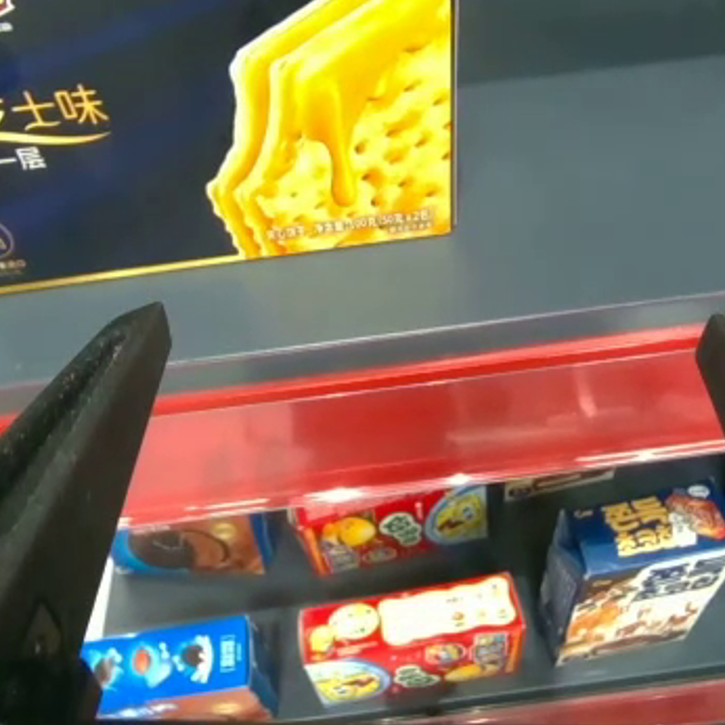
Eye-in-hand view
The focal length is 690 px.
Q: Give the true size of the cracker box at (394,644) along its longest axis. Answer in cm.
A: 14.3 centimetres
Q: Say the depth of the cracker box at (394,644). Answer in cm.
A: 44.4 centimetres
